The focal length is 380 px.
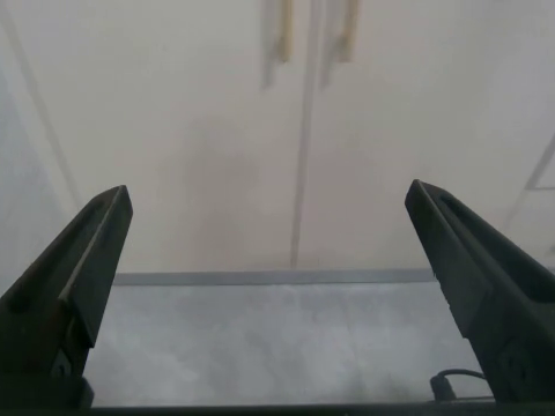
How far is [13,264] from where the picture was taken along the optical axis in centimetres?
50.5

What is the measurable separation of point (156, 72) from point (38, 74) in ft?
0.544

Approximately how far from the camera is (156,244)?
723mm

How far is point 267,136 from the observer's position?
597 millimetres

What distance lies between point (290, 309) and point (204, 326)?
20.4 cm

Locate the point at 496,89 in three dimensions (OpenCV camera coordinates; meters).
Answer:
(0.327, -0.178, 0.587)

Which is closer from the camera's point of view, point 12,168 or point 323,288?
point 12,168

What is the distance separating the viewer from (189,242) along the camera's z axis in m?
0.731

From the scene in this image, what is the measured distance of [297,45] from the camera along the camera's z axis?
0.511 meters

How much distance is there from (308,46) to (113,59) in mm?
266

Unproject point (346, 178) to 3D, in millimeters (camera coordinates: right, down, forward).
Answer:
(118, -51, 668)

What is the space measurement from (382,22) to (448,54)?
11.2 cm

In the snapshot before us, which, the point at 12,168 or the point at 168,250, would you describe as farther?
the point at 168,250

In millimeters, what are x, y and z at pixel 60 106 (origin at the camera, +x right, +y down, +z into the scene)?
(-322, -151, 522)

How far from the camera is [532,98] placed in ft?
1.983

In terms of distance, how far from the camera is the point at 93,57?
48.5 cm

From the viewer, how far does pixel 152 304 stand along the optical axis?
85.3cm

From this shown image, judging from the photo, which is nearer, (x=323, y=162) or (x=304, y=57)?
(x=304, y=57)

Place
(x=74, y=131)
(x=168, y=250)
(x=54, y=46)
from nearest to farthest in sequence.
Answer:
1. (x=54, y=46)
2. (x=74, y=131)
3. (x=168, y=250)

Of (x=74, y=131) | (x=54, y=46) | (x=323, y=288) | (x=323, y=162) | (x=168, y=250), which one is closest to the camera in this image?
(x=54, y=46)

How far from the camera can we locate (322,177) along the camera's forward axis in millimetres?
660

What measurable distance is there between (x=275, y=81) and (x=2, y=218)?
1.422 ft

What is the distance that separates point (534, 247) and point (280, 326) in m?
0.581
